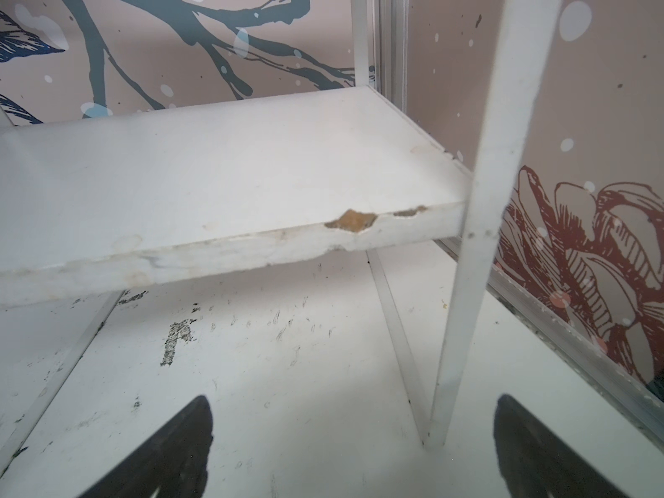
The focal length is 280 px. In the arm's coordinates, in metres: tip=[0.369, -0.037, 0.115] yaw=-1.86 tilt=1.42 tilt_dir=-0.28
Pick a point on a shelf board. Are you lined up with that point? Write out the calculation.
Shelf board: pixel (138, 200)
Spot straight below the gripper: below the picture
Gap right in the picture: about -0.072 m
Gap up in the picture: about 0.042 m
Picture right, in the arm's axes = (cos(yaw), sin(yaw)) = (cos(-1.86), sin(-1.86)) = (-0.285, -0.958)
Picture up, in the arm's axes = (-sin(yaw), cos(yaw)) = (0.958, -0.285)
Move = gap right * picture right + gap up * picture up = -0.072 * (-0.285, -0.958) + 0.042 * (0.958, -0.285) = (0.061, 0.057) m
Goal = tip + move = (0.369, -0.037) + (0.061, 0.057) = (0.430, 0.020) m
Distance to move = sqrt(0.061^2 + 0.057^2) = 0.083 m
Lined up (within 0.02 m)? 0.083 >= 0.02, so no
